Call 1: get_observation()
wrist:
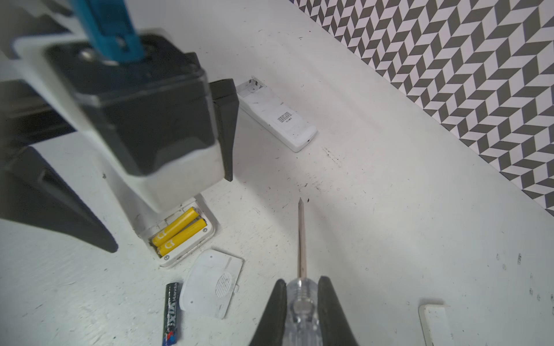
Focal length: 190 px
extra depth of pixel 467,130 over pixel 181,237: 220 mm.
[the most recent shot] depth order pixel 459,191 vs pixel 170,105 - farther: Pixel 459,191.
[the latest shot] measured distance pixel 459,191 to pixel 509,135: 165 mm.
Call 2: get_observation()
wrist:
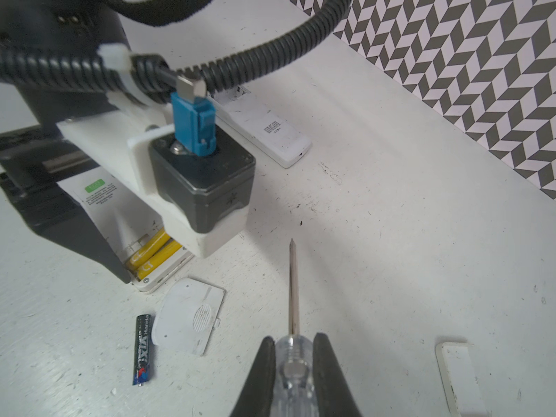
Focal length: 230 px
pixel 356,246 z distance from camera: 244 mm.
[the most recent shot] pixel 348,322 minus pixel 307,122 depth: -143 mm.
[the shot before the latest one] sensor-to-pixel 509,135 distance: 359 mm.
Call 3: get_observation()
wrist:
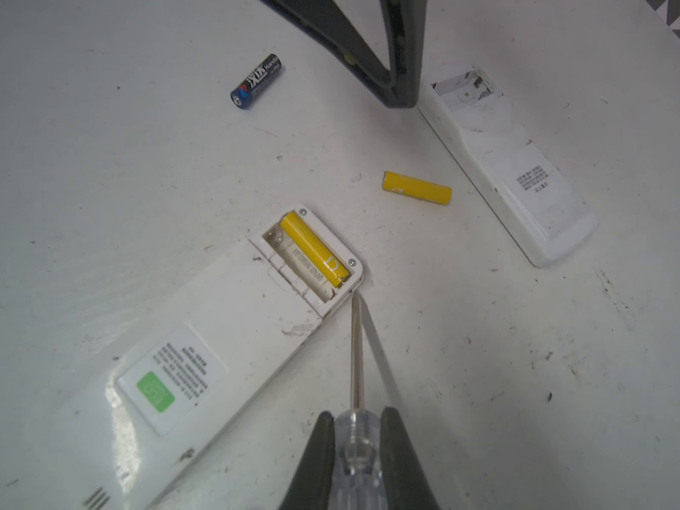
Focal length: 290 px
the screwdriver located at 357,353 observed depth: 125 mm.
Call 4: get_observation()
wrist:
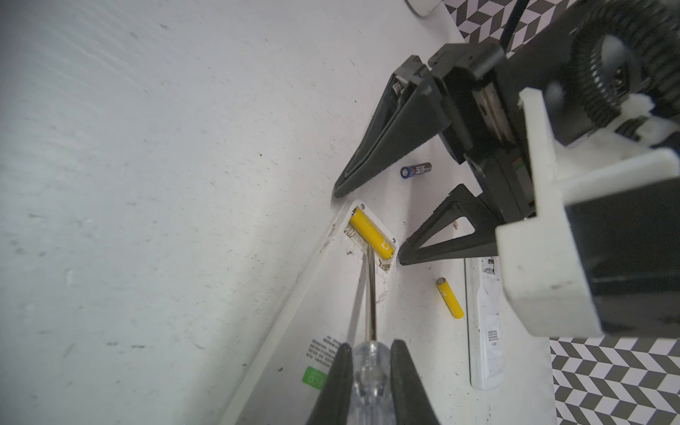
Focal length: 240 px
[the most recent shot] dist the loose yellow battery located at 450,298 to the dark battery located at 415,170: 117 mm.
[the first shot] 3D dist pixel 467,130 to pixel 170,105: 525 mm.
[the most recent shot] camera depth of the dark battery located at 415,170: 226 mm.
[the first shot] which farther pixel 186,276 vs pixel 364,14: Pixel 364,14.
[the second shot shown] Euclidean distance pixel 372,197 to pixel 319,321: 160 mm.
